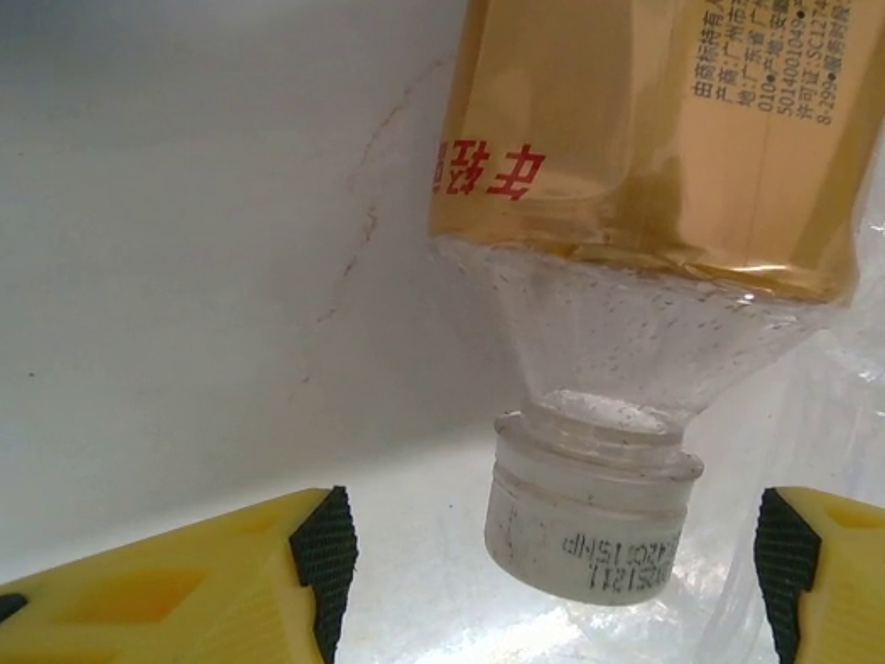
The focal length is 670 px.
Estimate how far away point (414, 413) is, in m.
0.127
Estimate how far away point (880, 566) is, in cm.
6.7
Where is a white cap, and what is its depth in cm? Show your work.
Location: (583, 529)
Edges: (492, 495), (678, 537)
Size in pixels = √((678 − 492)² + (537 − 495)²) = 191 px
Real size ≈ 2.7 cm
Depth = focal length × real size ÷ size in pixels = 670 × 2.7 ÷ 191 = 9.5 cm
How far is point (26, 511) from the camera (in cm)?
11.0
